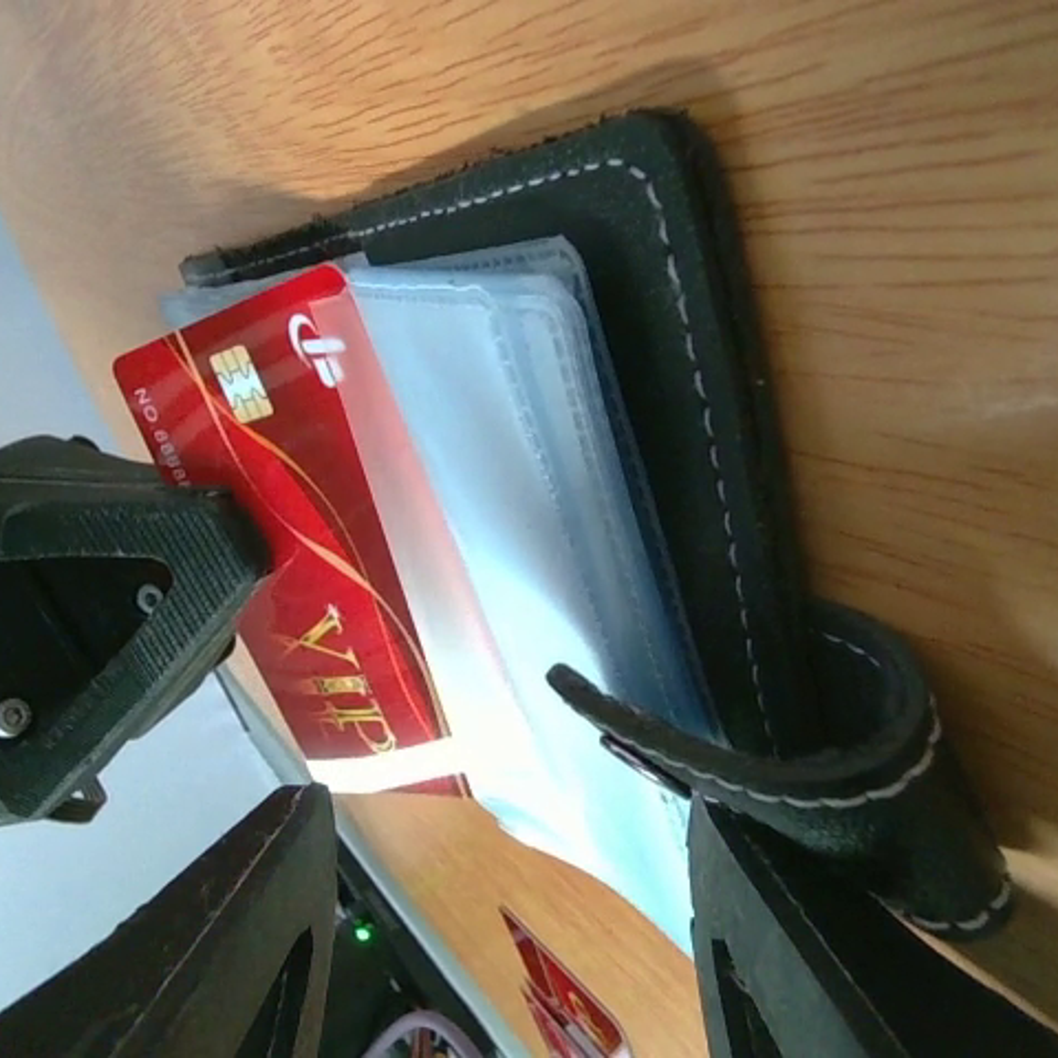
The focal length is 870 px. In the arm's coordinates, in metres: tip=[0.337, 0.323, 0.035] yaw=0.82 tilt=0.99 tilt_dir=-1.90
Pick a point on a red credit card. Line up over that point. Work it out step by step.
Red credit card: pixel (232, 395)
Where the gripper would land: (619, 756)
Gap right in the image: about -0.073 m
Gap up in the image: about 0.014 m
Image right, in the arm's axes = (cos(yaw), sin(yaw)) = (cos(0.82), sin(0.82)) = (0.682, 0.731)
Image up, in the arm's axes = (-sin(yaw), cos(yaw)) = (-0.731, 0.682)
Move = gap right * image right + gap up * image up = -0.073 * (0.682, 0.731) + 0.014 * (-0.731, 0.682) = (-0.060, -0.044) m
Goal = tip + move = (0.337, 0.323) + (-0.060, -0.044) = (0.277, 0.279) m
Distance to move = sqrt((-0.060)^2 + (-0.044)^2) = 0.074 m
Already lined up (within 0.02 m)? 0.074 >= 0.02, so no
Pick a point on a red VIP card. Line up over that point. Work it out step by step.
Red VIP card: pixel (574, 1023)
Where the gripper would land: (619, 756)
Gap right in the image: about -0.009 m
Gap up in the image: about -0.165 m
Image right, in the arm's axes = (cos(yaw), sin(yaw)) = (cos(0.82), sin(0.82)) = (0.682, 0.731)
Image up, in the arm's axes = (-sin(yaw), cos(yaw)) = (-0.731, 0.682)
Move = gap right * image right + gap up * image up = -0.009 * (0.682, 0.731) + (-0.165) * (-0.731, 0.682) = (0.114, -0.119) m
Goal = tip + move = (0.337, 0.323) + (0.114, -0.119) = (0.451, 0.204) m
Distance to move = sqrt(0.114^2 + (-0.119)^2) = 0.165 m
Already lined up (within 0.02 m)? 0.165 >= 0.02, so no
